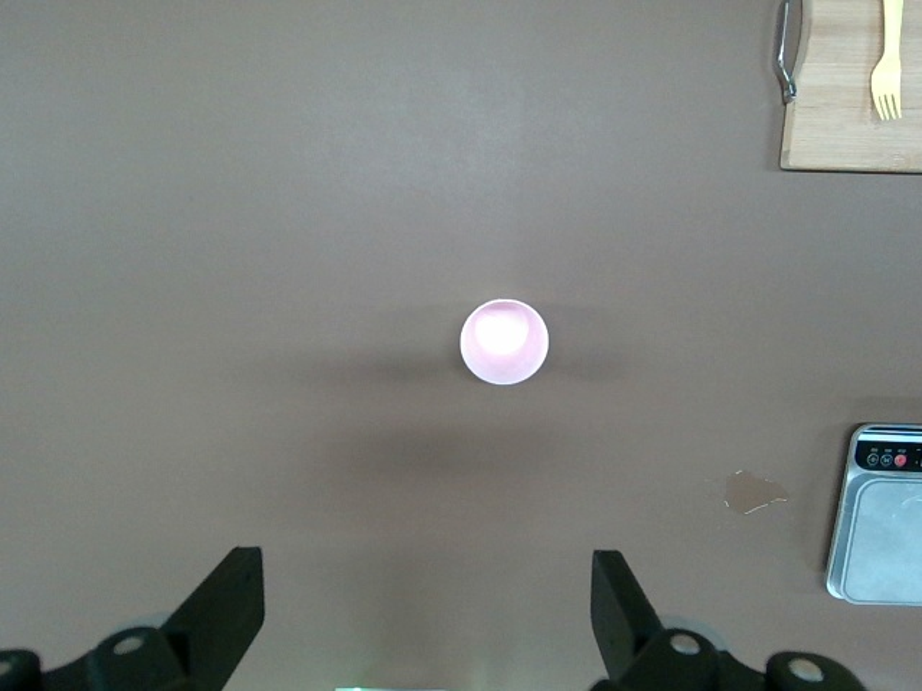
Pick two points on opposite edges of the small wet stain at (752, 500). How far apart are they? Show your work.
Real size ≈ 4.2 cm
Edges: (748, 513), (761, 478)
Size in the image = sqrt((761 - 748)^2 + (513 - 478)^2) = 37 px
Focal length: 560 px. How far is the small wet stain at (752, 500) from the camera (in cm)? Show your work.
Distance = focal length * real size / size in the image = 560 * 4.2 / 37 = 63.6 cm
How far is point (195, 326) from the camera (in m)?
0.564
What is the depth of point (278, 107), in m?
0.522
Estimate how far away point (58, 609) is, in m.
0.629
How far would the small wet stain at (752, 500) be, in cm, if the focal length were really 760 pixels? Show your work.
Distance = focal length * real size / size in the image = 760 * 4.2 / 37 = 86.3 cm
